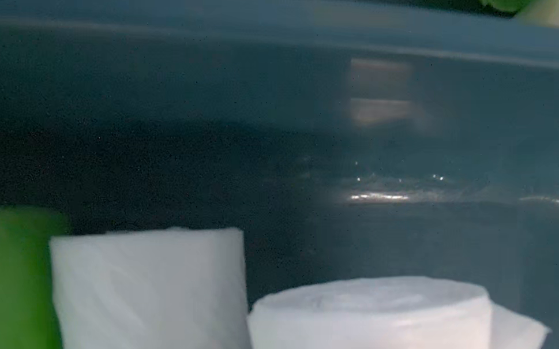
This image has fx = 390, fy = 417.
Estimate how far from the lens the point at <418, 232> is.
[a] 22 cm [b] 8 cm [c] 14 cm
c
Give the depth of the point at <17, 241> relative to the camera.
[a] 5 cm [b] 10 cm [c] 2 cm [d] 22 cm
b
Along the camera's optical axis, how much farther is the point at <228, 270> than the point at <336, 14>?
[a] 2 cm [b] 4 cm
b
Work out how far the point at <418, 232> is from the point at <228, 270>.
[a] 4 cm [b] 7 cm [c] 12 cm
b
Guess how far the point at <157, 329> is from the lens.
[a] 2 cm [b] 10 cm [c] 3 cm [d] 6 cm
b
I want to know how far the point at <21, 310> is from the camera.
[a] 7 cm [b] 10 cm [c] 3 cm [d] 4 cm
b
